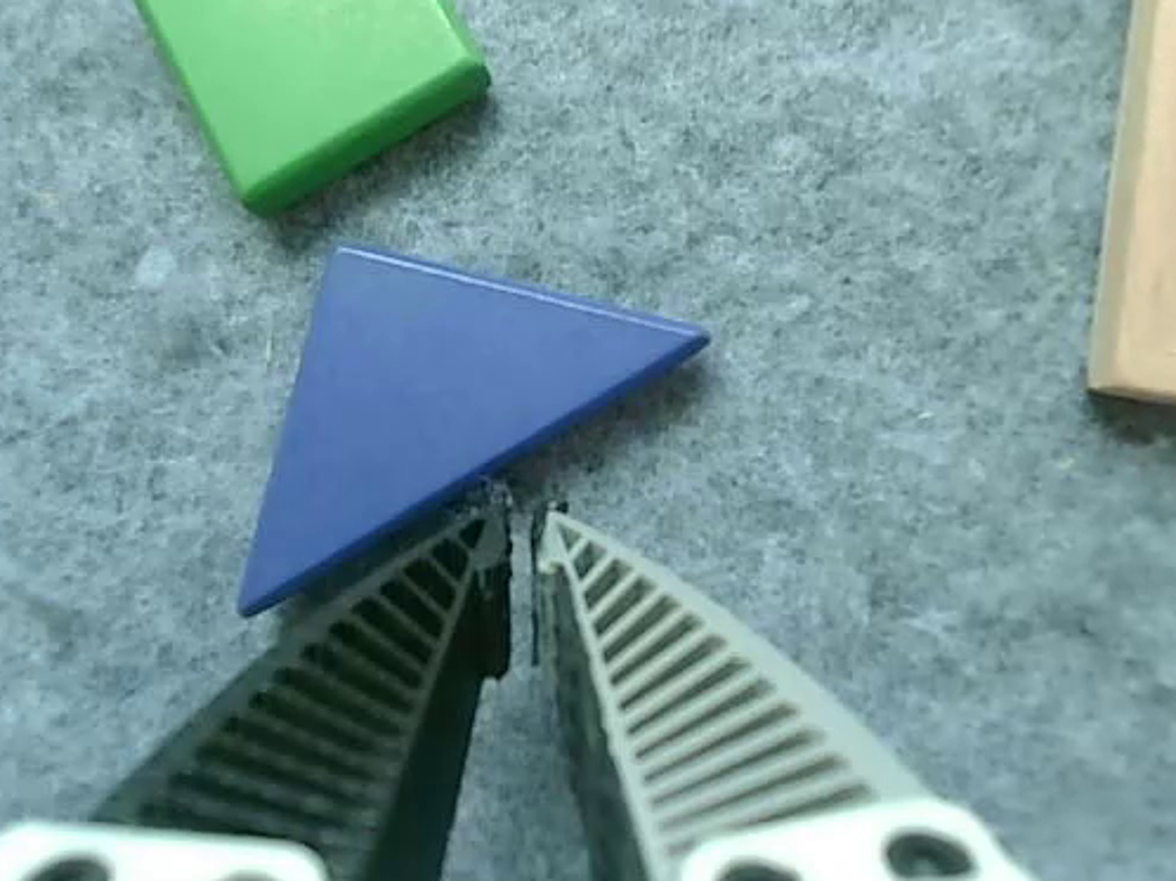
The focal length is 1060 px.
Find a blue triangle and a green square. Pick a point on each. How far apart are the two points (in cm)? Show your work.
Blue triangle: at (454, 405), depth ≈ 12.7 cm
Green square: at (312, 27), depth ≈ 13.4 cm
Gap in the image plane ≈ 5.1 cm
Depth gap = 13.4 - 12.7 = 0.7 cm
Straight-line distance = √(gap in the image plane² + depth gap²) = √(5.1² + 0.7²) = 5.1 cm
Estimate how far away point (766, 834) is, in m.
0.073
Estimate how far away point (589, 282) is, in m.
0.137
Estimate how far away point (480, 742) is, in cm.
13.1
